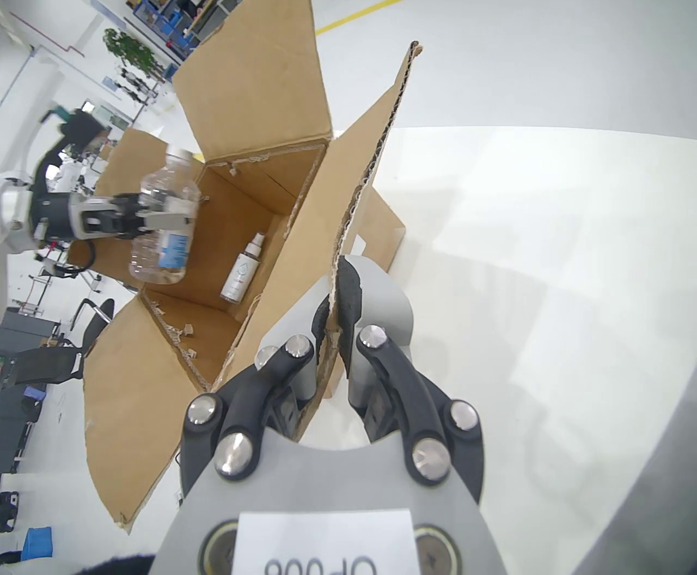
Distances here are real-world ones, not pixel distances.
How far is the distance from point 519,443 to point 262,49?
0.39 metres

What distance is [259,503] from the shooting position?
0.165ft

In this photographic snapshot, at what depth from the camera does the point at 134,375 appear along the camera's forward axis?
0.25m

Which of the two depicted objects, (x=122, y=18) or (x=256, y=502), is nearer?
(x=256, y=502)

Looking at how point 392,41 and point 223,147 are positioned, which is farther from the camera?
point 392,41

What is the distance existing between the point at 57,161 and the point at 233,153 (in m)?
0.20

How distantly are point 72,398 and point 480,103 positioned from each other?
4547 millimetres

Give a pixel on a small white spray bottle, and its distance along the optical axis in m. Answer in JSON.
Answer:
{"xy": [242, 269], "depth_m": 0.430}

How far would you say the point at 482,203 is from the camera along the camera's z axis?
280 millimetres

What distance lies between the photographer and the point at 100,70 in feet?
15.50

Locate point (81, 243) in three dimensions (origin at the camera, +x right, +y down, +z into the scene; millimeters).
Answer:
(-329, -47, 321)

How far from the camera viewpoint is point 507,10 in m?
1.09

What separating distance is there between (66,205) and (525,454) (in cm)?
50.5

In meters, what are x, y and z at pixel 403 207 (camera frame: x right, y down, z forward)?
(0.087, -0.096, 0.346)

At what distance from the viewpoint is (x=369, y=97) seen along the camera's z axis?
1501mm

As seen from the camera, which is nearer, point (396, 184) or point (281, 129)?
point (281, 129)

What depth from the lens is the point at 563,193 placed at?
9.19 inches

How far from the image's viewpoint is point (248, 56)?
0.744 ft
